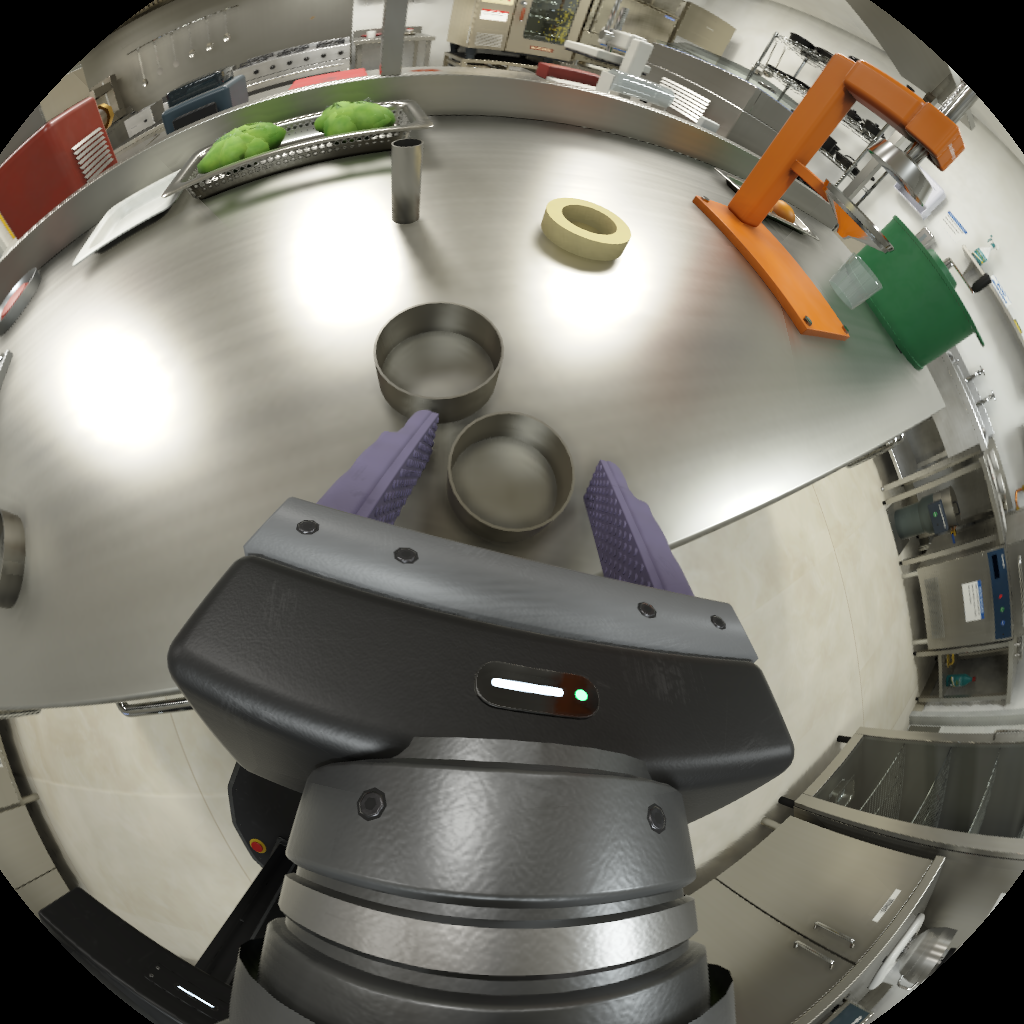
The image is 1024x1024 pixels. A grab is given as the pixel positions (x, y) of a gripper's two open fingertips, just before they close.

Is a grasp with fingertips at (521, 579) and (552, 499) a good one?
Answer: No

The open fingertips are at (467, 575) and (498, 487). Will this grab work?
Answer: Yes

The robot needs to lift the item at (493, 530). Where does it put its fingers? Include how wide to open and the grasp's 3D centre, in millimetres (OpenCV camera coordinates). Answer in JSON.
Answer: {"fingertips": [[473, 556], [495, 507]], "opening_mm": 27, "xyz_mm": [-13, 10, 181]}

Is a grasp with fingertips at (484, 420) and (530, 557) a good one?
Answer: No

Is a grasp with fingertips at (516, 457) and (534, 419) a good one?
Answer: Yes

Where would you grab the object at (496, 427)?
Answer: [[431, 460], [579, 495]]

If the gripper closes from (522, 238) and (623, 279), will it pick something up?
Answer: No

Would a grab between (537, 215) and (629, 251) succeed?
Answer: Yes

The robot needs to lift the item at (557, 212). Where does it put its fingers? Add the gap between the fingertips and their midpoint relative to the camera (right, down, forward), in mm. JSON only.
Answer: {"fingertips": [[537, 215], [629, 251]], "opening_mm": 90, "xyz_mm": [66, -254, 272]}

